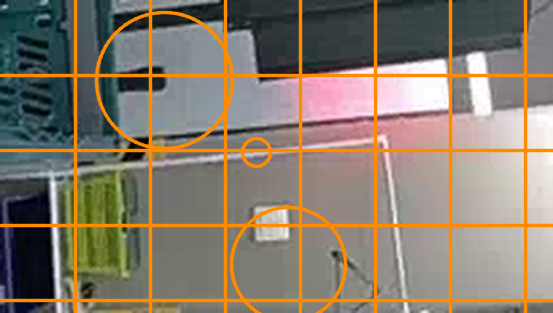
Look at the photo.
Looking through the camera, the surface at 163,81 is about 1.74 m away.
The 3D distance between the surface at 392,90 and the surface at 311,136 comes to 0.36 m.
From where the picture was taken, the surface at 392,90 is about 2.29 m away.
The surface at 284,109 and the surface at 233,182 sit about 0.34 m from each other.
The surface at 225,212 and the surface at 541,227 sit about 1.13 m from each other.
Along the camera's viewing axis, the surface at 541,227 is 2.23 m out.
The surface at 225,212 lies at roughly 2.23 m from the camera.
